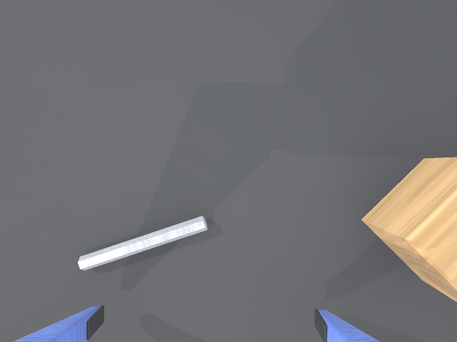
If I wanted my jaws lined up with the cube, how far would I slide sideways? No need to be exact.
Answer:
Right 78 millimeters.
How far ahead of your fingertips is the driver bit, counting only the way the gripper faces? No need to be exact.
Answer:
6 millimeters.
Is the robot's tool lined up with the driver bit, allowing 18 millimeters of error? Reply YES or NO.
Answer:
NO.
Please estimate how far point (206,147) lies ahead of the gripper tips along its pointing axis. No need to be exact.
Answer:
11 millimeters.
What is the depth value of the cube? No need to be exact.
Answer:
109 millimeters.
